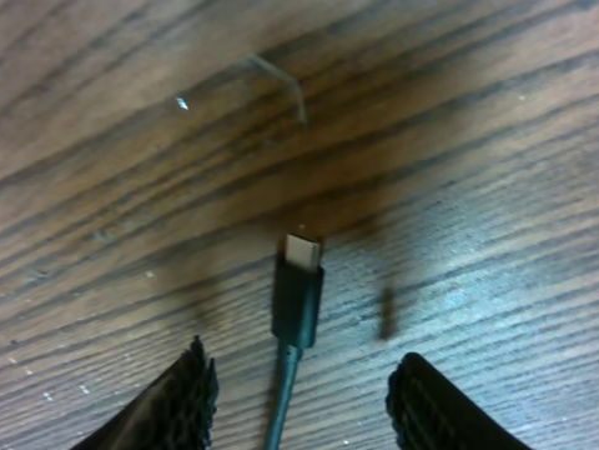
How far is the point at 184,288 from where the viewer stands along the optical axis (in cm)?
10.5

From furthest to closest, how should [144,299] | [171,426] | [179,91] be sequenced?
[144,299] → [179,91] → [171,426]

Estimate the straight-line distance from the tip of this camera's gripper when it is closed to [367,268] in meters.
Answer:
0.03

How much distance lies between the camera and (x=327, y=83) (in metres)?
0.08

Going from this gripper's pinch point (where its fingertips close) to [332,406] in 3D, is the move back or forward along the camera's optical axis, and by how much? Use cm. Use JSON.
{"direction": "forward", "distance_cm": 2.2}

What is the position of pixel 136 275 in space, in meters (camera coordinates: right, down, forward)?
(-0.041, 0.013, 0.105)

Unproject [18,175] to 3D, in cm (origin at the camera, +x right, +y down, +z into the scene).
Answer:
(-6.6, -1.2, 9.6)

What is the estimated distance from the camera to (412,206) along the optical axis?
3.60 inches

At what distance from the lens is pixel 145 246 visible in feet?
0.33

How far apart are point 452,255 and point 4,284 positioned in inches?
4.56

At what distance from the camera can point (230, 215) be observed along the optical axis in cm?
9.6

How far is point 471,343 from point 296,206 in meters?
0.06

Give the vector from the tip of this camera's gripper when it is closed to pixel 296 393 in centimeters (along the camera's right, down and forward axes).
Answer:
(-0.4, 1.4, 2.1)

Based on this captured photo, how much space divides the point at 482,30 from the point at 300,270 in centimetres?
6.2

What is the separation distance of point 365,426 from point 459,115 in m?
0.09

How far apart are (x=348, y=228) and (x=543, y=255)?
47mm

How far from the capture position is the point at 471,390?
111 millimetres

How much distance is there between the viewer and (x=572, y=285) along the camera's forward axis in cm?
9.6

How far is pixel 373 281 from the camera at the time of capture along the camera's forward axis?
10.0 centimetres

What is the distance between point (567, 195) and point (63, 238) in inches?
4.71

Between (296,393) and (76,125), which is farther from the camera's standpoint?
(296,393)

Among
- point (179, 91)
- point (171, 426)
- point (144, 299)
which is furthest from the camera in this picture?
point (144, 299)

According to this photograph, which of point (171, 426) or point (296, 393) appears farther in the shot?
point (296, 393)

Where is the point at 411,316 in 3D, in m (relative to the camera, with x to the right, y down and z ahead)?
(0.029, 0.024, 0.103)

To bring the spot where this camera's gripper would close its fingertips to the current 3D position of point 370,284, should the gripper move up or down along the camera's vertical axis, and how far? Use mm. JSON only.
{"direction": "up", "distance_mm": 20}

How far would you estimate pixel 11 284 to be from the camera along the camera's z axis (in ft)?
0.36
